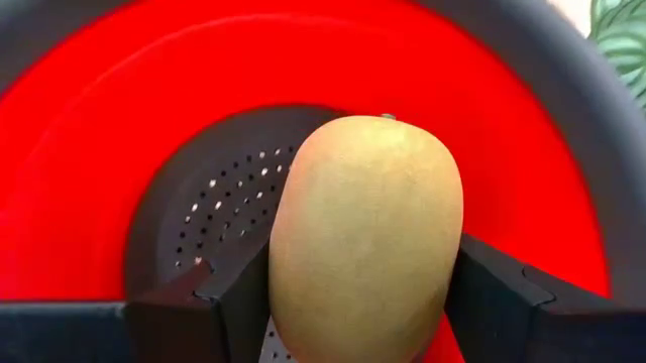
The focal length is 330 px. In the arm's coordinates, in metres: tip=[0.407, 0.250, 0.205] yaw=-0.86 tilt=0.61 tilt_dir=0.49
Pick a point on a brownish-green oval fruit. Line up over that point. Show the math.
Brownish-green oval fruit: pixel (368, 232)
Spot straight below the gripper: (355, 241)
Gap right in the picture ≈ -0.006 m, ignoring height (the point only appears right of the landing spot because of the viewpoint)
Gap up in the picture ≈ -0.001 m
Picture right, in the arm's axes = (cos(yaw), sin(yaw)) = (cos(-0.86), sin(-0.86)) = (0.652, -0.758)
Picture up, in the arm's axes = (-sin(yaw), cos(yaw)) = (0.758, 0.652)
Move = gap right × picture right + gap up × picture up = -0.006 × (0.652, -0.758) + (-0.001) × (0.758, 0.652) = (-0.005, 0.004) m
Goal = tip + move = (0.407, 0.250) + (-0.005, 0.004) = (0.402, 0.254) m
Distance to move = √((-0.005)² + 0.004²) = 0.006 m
Lined up already (within 0.02 m)? 0.006 < 0.02, so yes
